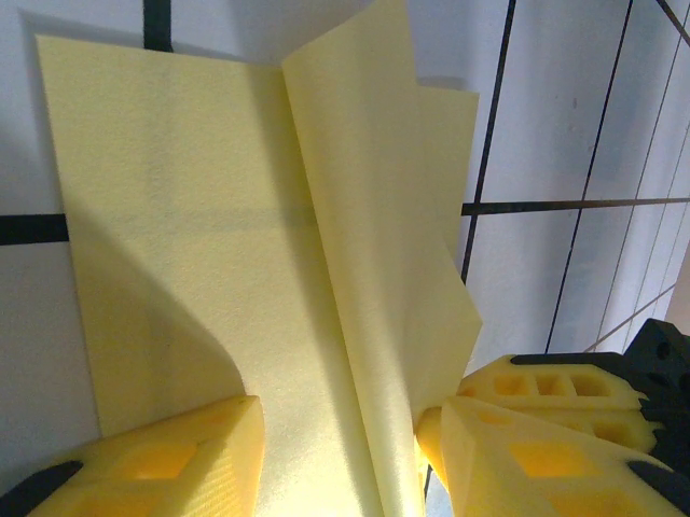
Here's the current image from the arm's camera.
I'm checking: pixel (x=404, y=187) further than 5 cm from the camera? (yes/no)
Yes
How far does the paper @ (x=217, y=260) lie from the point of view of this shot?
Its depth is about 7.8 cm.
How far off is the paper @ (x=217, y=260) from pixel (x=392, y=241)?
Somewhere around 3.9 cm.
